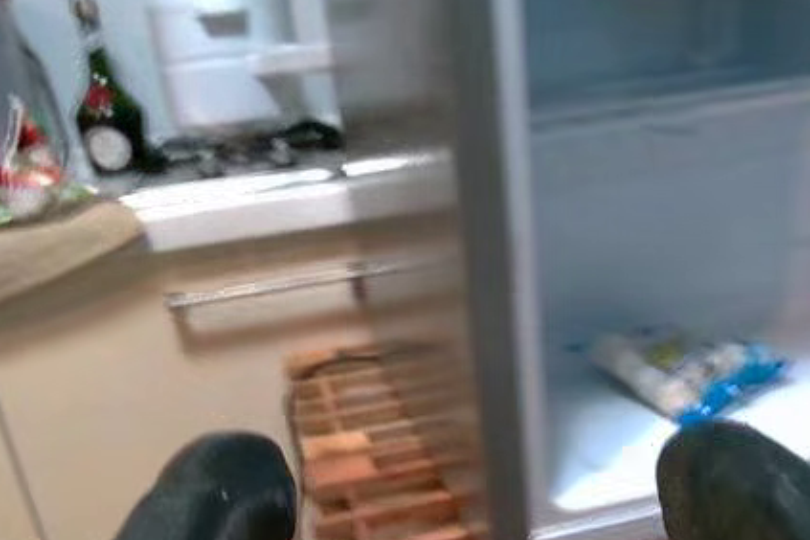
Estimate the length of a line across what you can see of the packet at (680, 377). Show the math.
Real span ≈ 11.4 cm
Opposite edges: (594, 364), (764, 391)
Span in the image = √((764 − 594)² + (391 − 364)²) = 172 px
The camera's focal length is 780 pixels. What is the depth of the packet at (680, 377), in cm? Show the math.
Distance = focal length × real span ÷ span in the image = 780 × 11.4 ÷ 172 = 51.7 cm
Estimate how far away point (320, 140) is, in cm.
91.8
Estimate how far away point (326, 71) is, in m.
0.994
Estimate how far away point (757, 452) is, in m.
0.086
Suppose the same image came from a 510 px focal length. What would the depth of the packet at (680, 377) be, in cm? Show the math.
Distance = focal length × real span ÷ span in the image = 510 × 11.4 ÷ 172 = 33.8 cm
